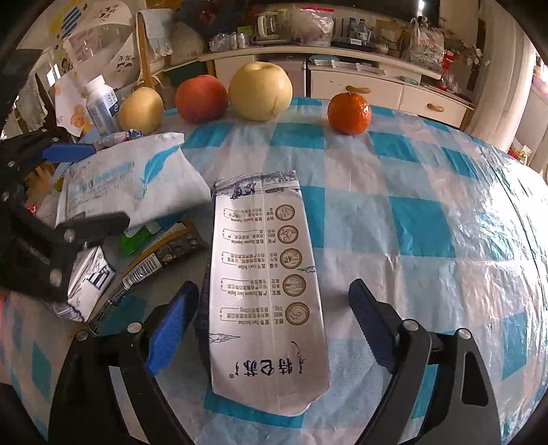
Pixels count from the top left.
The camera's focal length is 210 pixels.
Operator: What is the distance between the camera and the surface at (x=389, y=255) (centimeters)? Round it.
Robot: The camera is 13 centimeters from the surface at (x=389, y=255).
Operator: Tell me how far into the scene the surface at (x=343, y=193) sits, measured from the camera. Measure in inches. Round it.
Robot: 6 inches or so.
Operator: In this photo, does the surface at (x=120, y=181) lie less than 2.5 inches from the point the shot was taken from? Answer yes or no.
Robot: No
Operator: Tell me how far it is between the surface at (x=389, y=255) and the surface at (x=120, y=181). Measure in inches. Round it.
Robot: Roughly 8 inches.
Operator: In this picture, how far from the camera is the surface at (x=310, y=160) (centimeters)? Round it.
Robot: Around 19 centimeters.
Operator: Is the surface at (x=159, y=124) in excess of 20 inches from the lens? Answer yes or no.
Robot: No
